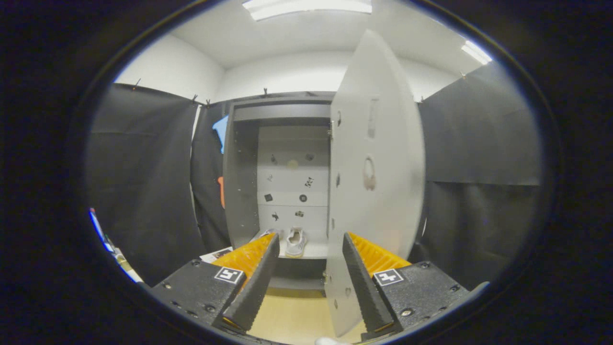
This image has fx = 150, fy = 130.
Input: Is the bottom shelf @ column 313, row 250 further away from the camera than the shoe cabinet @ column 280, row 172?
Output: No
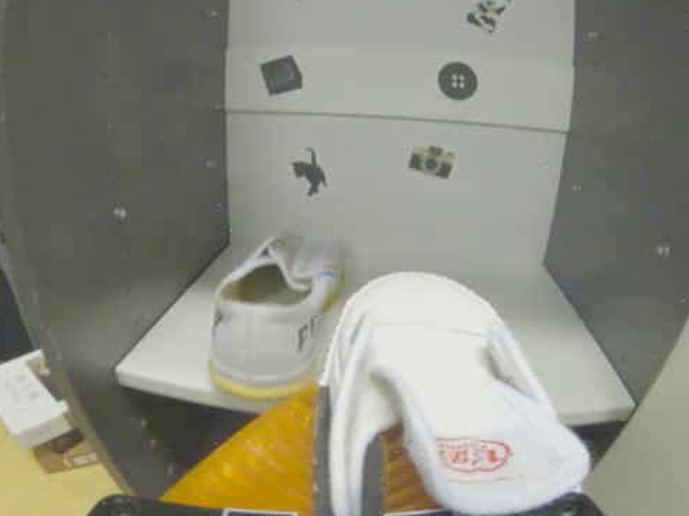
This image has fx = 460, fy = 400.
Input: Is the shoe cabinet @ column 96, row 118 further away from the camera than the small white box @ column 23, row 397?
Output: No
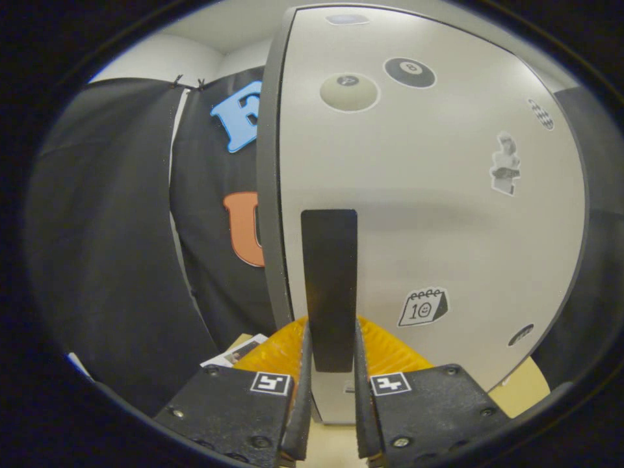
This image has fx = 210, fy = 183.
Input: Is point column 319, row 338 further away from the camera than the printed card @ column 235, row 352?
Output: No
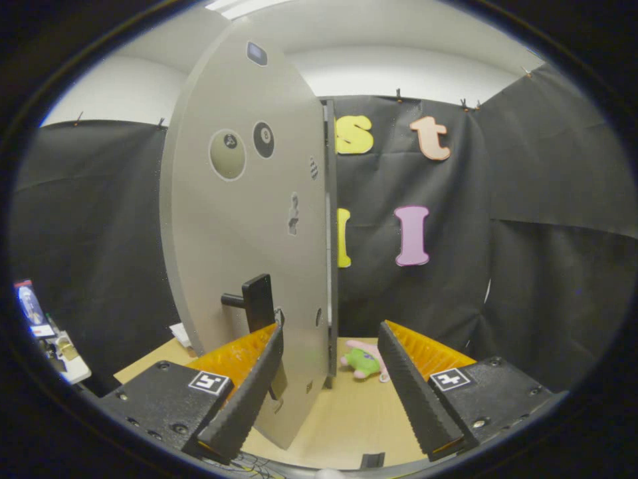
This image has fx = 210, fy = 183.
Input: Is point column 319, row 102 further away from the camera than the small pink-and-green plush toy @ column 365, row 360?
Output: No
